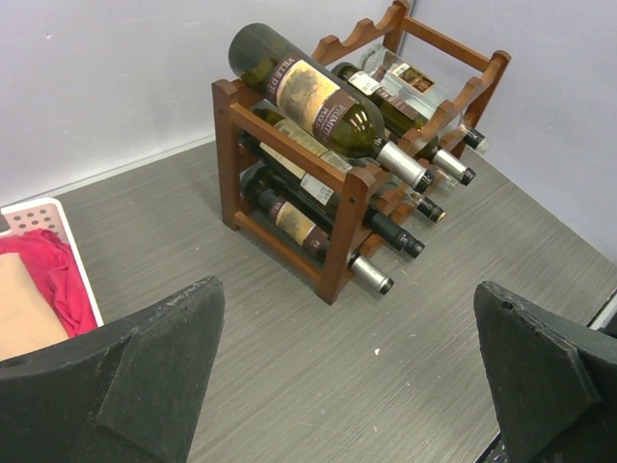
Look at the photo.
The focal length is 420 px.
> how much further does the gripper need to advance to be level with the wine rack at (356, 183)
242mm
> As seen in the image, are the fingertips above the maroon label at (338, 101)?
no
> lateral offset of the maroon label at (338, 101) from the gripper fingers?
15mm to the left
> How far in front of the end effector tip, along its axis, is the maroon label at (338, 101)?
329mm
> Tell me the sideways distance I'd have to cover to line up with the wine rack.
4mm to the right
